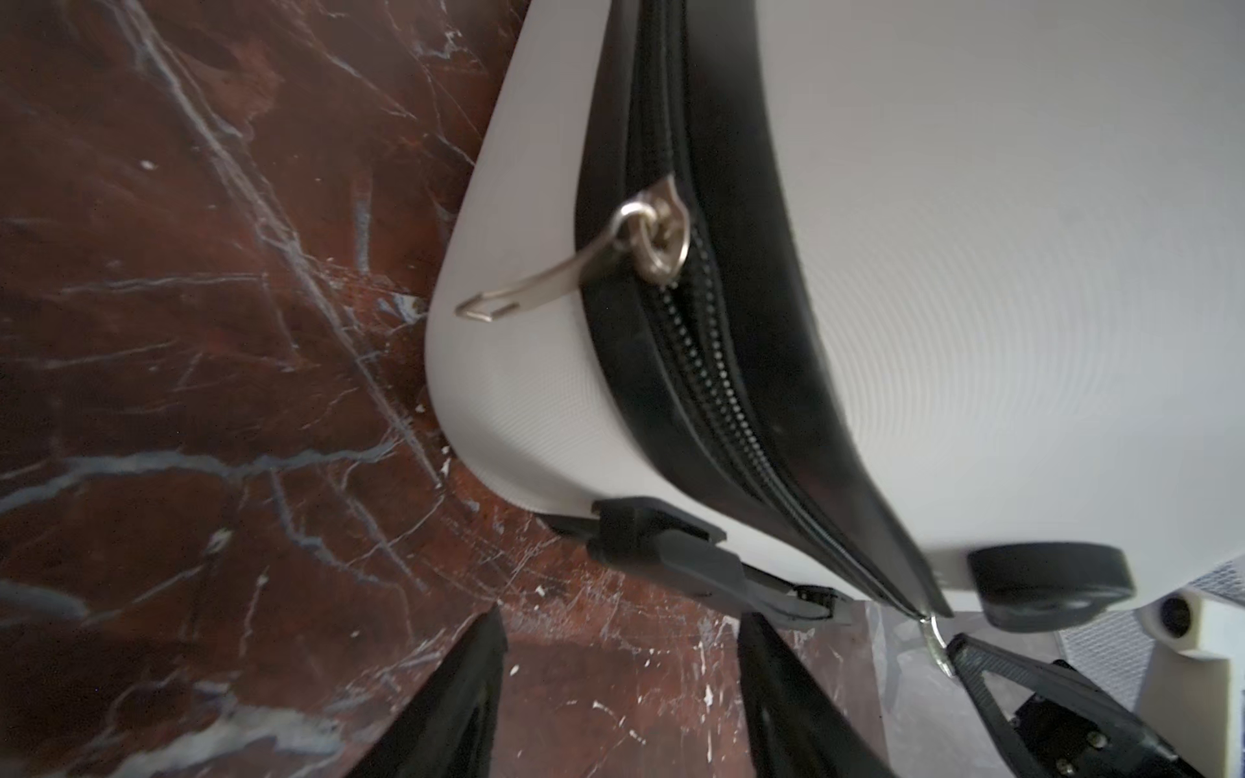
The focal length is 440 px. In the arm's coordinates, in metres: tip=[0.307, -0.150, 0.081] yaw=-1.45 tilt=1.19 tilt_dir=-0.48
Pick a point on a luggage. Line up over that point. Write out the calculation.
Luggage: pixel (875, 360)
Spot straight below the gripper: (421, 627)
Gap right in the picture ≈ -0.014 m (measured in the arm's xy plane; from this camera angle, the point appears right of the landing spot)
Gap up in the picture ≈ 0.039 m
Picture right, in the arm's axes = (cos(yaw), sin(yaw)) = (cos(-1.45), sin(-1.45)) = (0.121, -0.993)
Picture up, in the arm's axes = (-sin(yaw), cos(yaw)) = (0.993, 0.121)
Move = gap right × picture right + gap up × picture up = -0.014 × (0.121, -0.993) + 0.039 × (0.993, 0.121) = (0.037, 0.019) m
Goal = tip + move = (0.307, -0.150) + (0.037, 0.019) = (0.344, -0.131) m
Distance to move = √(0.037² + 0.019²) = 0.042 m
Lined up to begin with (within 0.02 m)? 0.042 ≥ 0.02, so no
